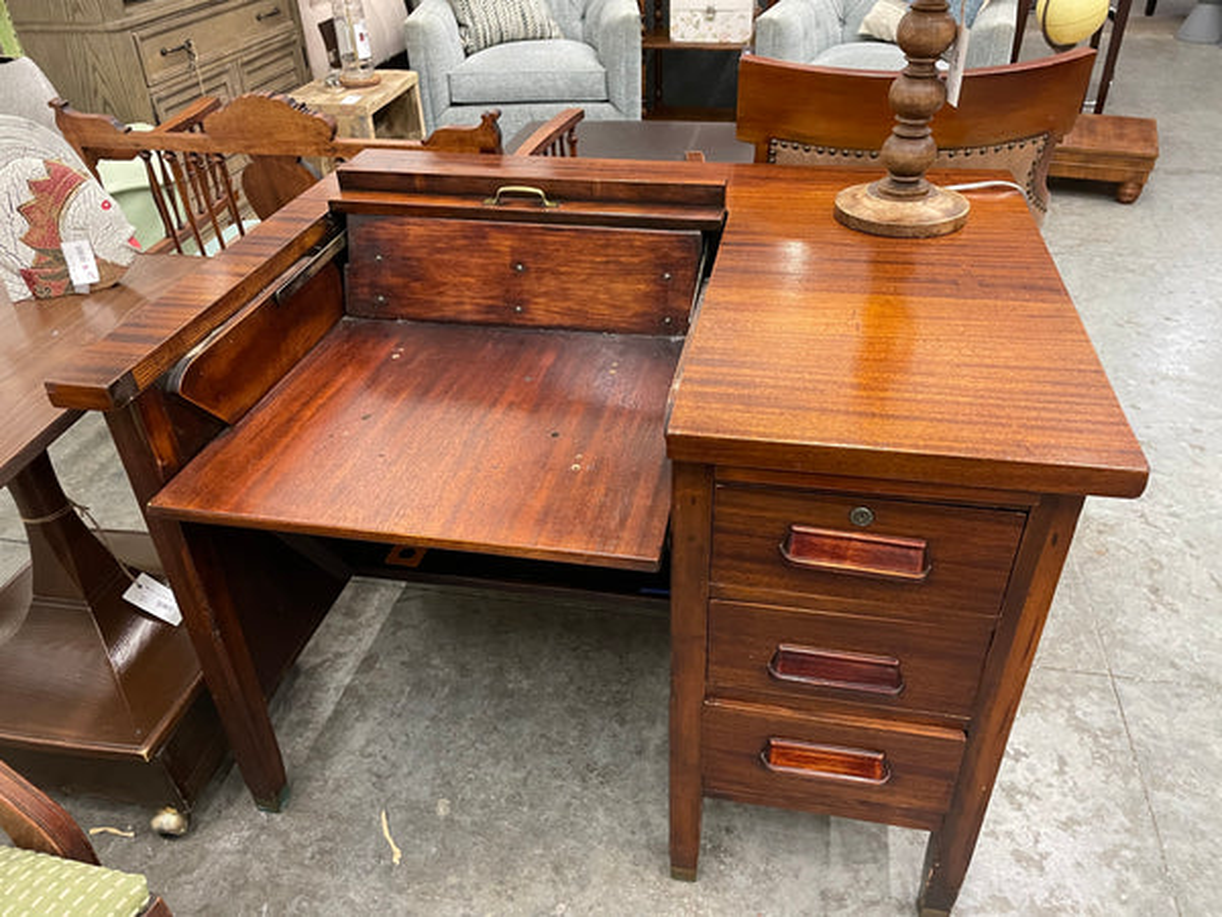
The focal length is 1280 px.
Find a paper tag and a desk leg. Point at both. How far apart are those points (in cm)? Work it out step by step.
Paper tag: at (958, 66), depth: about 177.2 cm
Desk leg: at (687, 661), depth: about 176.5 cm
Difference in the image plane: about 90.5 cm
Depth difference = 177.2 - 176.5 = 0.7 cm
Total distance = sqrt(difference in the image plane^2 + depth difference^2) = sqrt(90.5^2 + 0.7^2) = 90.5 cm
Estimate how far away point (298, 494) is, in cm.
177.8
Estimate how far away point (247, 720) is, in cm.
207.0
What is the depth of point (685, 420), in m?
1.530
